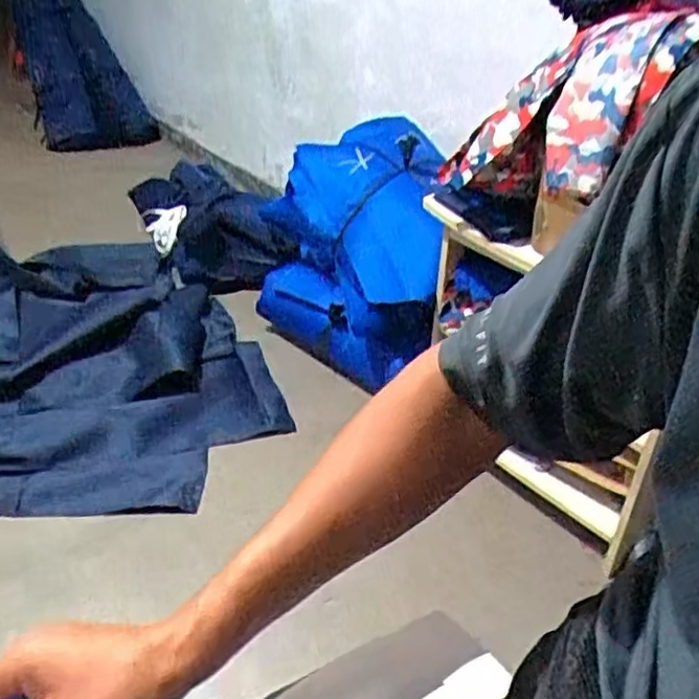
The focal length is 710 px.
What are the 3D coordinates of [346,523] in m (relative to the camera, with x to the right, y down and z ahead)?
(-0.002, 0.110, 0.448)

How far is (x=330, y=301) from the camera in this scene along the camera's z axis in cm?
171.0

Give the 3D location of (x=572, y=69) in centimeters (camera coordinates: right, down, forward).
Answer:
(30.2, -37.8, 96.2)

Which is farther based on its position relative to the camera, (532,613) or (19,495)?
(19,495)

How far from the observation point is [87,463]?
149.0 cm

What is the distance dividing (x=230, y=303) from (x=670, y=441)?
5.564 ft

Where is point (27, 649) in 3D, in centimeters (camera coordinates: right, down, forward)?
(-18.5, 17.2, 40.9)

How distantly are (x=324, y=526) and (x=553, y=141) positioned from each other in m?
0.69

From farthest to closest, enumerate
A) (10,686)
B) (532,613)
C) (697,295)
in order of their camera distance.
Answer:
(532,613), (10,686), (697,295)

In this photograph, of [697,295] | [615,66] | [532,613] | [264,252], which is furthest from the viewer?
[264,252]

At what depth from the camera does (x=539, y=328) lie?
37.1cm

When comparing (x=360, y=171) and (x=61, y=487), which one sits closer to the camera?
(x=61, y=487)

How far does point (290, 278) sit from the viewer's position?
5.812 feet

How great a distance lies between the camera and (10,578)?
1300 mm

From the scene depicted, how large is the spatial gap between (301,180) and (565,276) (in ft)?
4.59

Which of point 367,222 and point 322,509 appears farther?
point 367,222

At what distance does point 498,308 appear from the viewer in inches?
16.50

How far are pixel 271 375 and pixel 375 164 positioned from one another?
57.6 cm

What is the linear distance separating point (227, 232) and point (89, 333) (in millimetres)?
441

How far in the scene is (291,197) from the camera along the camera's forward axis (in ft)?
5.66

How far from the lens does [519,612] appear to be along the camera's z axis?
50.28 inches

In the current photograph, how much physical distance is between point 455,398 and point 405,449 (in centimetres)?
4.6

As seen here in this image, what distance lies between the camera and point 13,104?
8.244 feet
